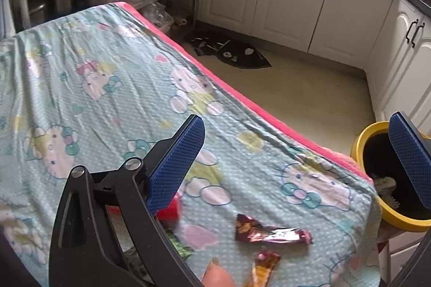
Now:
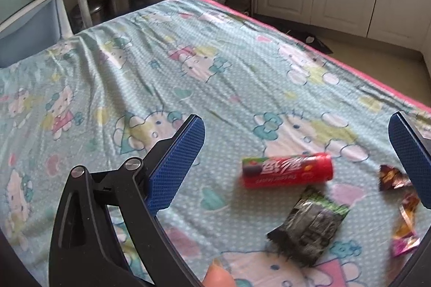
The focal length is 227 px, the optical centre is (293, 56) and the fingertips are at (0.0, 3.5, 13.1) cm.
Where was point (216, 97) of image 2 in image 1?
[101, 117]
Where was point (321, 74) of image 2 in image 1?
[206, 103]
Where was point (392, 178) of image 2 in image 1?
[248, 230]
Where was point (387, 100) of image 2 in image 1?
[271, 139]
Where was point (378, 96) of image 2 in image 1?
[263, 132]
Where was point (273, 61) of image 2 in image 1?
[160, 85]
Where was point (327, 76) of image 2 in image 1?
[212, 106]
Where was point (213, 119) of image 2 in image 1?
[95, 139]
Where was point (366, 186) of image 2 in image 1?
[221, 232]
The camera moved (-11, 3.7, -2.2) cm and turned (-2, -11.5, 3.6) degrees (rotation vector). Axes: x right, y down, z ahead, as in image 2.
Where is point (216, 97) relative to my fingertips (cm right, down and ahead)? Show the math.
Same point in image 1: (101, 117)
Lens distortion: too large to triangulate
Depth: about 30.4 cm
Right of the camera: about -10.9 cm
Down from the camera: about 5.8 cm
Offset = (right, down, depth) - fingertips = (-10.9, 5.8, 30.4) - (0.0, 3.5, 13.1) = (-10.9, 2.3, 17.3) cm
Would closing now pinch that exact spot? no
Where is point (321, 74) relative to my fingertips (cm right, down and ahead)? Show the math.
Same point in image 1: (206, 103)
Lens distortion: too large to triangulate
Depth: about 37.9 cm
Right of the camera = (x - centre x) * depth / focal length = (321 - 293) * 37.9 / 227 = 4.7 cm
Down from the camera = (y - centre y) * depth / focal length = (74 - 56) * 37.9 / 227 = 3.0 cm
Offset = (right, down, depth) - fingertips = (4.7, 3.0, 37.9) - (0.0, 3.5, 13.1) = (4.7, -0.5, 24.8) cm
Would closing now pinch that exact spot? no
